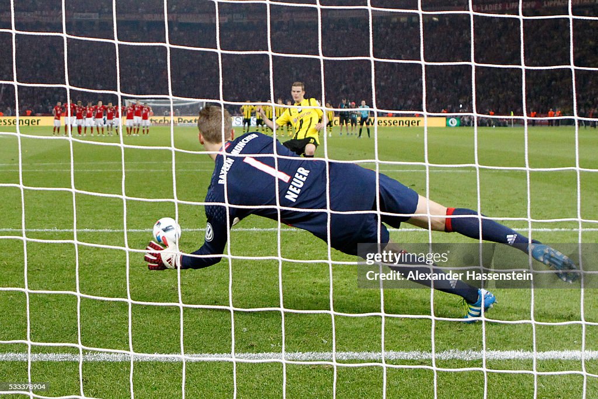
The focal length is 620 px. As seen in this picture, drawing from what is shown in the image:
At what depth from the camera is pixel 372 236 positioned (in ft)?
11.2

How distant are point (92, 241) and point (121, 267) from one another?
1.05 meters

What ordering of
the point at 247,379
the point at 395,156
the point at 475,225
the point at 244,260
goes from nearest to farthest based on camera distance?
the point at 247,379 < the point at 475,225 < the point at 244,260 < the point at 395,156

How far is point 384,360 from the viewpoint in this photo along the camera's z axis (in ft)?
10.2

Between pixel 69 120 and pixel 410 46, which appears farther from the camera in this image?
pixel 410 46

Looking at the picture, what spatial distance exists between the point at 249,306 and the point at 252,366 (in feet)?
3.01

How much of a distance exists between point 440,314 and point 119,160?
10969 mm

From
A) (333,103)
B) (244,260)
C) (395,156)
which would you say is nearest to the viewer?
(244,260)

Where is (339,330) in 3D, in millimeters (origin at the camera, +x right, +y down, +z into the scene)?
(231, 755, 3596)

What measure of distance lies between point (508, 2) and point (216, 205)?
2658 cm

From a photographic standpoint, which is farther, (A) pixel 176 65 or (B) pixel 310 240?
(A) pixel 176 65

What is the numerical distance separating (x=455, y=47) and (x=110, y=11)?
67.5 ft

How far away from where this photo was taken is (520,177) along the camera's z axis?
33.6ft

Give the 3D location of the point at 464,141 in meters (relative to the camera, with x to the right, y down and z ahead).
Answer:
(5.03, -1.78, 18.95)

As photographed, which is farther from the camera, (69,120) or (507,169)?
(507,169)

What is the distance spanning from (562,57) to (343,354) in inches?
1202

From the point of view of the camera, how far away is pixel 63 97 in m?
34.9

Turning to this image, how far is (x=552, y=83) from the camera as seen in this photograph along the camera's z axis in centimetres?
2997

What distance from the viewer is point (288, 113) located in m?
10.1

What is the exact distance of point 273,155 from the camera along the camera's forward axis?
329 cm

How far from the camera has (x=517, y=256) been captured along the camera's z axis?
4.99 meters

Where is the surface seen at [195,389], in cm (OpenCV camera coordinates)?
(-48, 88, 287)

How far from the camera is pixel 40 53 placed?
34.6m
